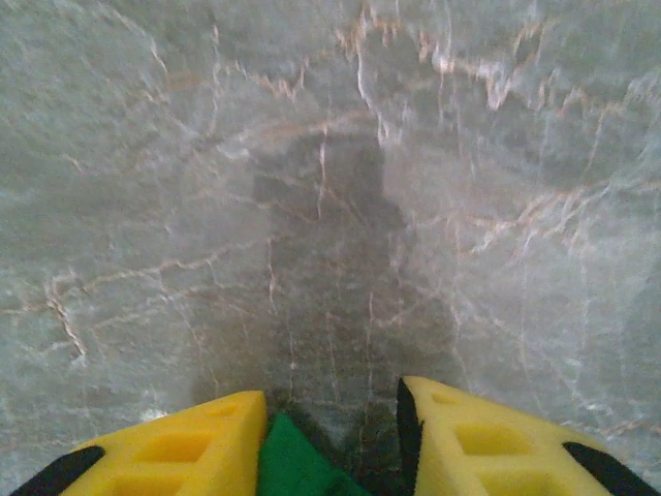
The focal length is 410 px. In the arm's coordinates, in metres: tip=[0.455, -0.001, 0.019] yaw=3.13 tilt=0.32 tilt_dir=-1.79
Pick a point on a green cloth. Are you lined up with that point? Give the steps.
Green cloth: at (292, 469)
Where the gripper would land: (329, 391)
Error right in the image ≈ -0.009 m
Error up in the image ≈ -0.013 m
Image right, in the arm's axes = (cos(yaw), sin(yaw)) = (cos(3.13), sin(3.13)) = (-1.000, 0.012)
Image up, in the arm's axes = (-sin(yaw), cos(yaw)) = (-0.012, -1.000)
Move = error right × image right + error up × image up = -0.009 × (-1.000, 0.012) + (-0.013) × (-0.012, -1.000) = (0.009, 0.013) m
New position = tip + move = (0.455, -0.001) + (0.009, 0.013) = (0.464, 0.012) m
Distance to move = √(0.009² + 0.013²) = 0.016 m
Lined up (within 0.02 m)? 0.016 < 0.02, so yes
